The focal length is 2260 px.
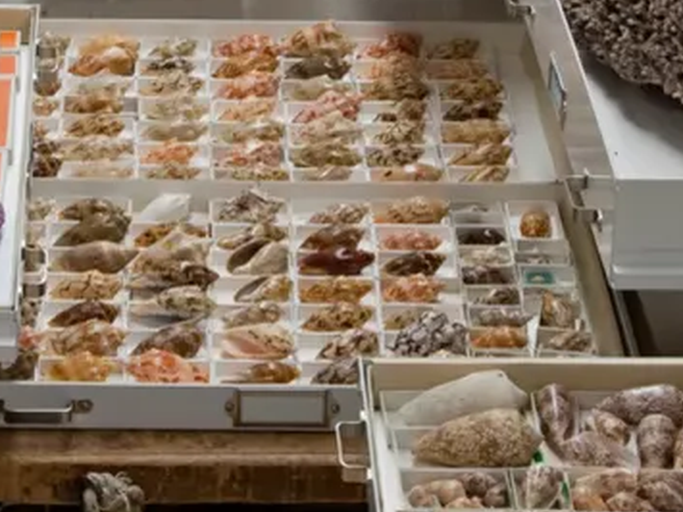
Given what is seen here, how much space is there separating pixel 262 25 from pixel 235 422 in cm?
143

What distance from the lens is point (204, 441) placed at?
11.8 feet

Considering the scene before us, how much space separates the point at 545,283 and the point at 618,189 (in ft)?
1.54

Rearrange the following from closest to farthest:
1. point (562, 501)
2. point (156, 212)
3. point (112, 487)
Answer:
point (562, 501) < point (112, 487) < point (156, 212)

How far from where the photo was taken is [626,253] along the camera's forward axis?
3582 millimetres

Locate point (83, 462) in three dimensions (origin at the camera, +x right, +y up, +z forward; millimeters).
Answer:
(-403, -325, 3520)

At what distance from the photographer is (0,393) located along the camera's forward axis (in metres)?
3.55

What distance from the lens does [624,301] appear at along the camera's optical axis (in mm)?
4259

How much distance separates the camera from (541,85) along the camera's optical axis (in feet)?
15.0

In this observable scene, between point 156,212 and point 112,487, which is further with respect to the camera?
point 156,212

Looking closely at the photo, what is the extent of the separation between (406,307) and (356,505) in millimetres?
366

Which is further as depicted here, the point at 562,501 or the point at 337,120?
the point at 337,120

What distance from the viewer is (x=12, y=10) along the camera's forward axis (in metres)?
4.15

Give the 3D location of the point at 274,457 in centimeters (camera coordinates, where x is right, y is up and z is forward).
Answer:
(-11, -32, 356)

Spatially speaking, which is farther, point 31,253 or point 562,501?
point 31,253

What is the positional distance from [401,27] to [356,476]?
185 centimetres

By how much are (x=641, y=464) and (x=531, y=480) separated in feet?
0.51

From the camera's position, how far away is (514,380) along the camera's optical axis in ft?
9.92

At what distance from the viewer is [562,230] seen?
13.6 feet

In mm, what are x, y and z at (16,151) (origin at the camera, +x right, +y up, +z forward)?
(-547, 177, 3774)

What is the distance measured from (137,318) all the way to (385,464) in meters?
1.03

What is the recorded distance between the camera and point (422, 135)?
14.6 feet

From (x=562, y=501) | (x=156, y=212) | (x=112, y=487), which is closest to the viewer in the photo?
(x=562, y=501)
